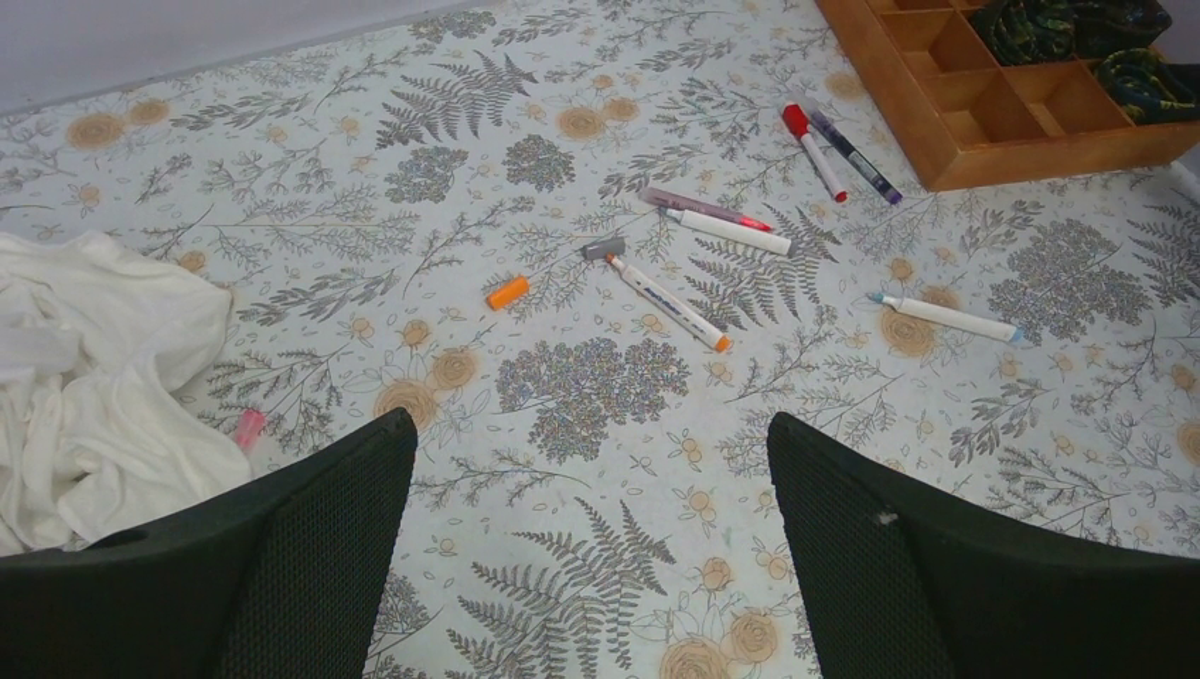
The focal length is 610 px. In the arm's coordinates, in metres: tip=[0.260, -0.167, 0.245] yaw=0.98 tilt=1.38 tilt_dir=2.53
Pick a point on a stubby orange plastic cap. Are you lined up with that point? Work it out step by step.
Stubby orange plastic cap: pixel (505, 296)
Spot straight below the gripper: (567, 572)
Error right in the image ≈ -0.048 m
Error up in the image ≈ 0.183 m
Image right, in the arm's axes = (cos(yaw), sin(yaw)) = (cos(0.98), sin(0.98)) = (0.557, 0.830)
Image up, in the arm's axes = (-sin(yaw), cos(yaw)) = (-0.830, 0.557)
Move = error right × image right + error up × image up = -0.048 × (0.557, 0.830) + 0.183 × (-0.830, 0.557) = (-0.179, 0.062) m
New position = tip + move = (0.260, -0.167) + (-0.179, 0.062) = (0.081, -0.105) m
Distance to move = √((-0.179)² + 0.062²) = 0.189 m
Lined up (within 0.02 m)? 0.189 ≥ 0.02, so no
